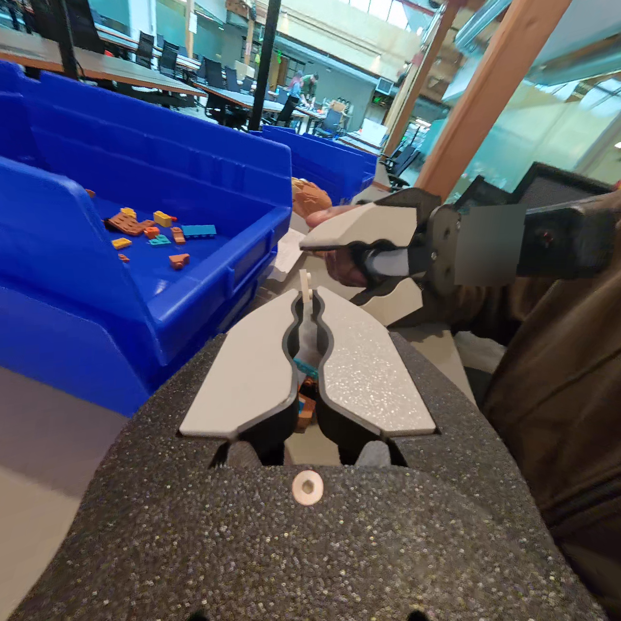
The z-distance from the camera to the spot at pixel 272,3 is 1038 millimeters.
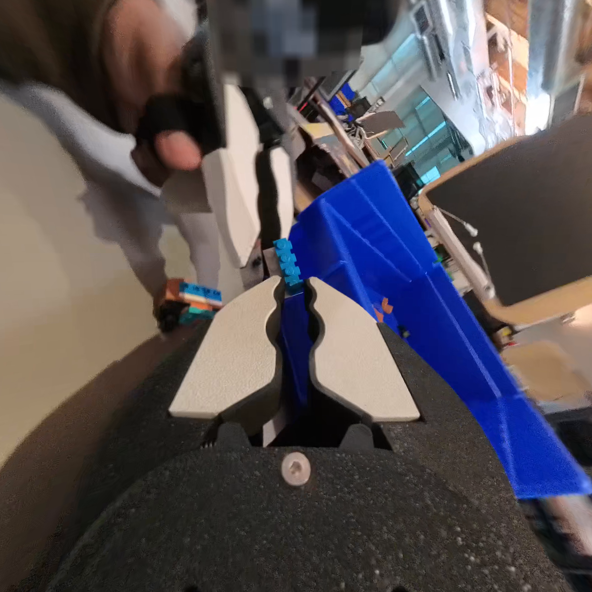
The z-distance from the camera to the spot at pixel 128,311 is 156 millimeters.
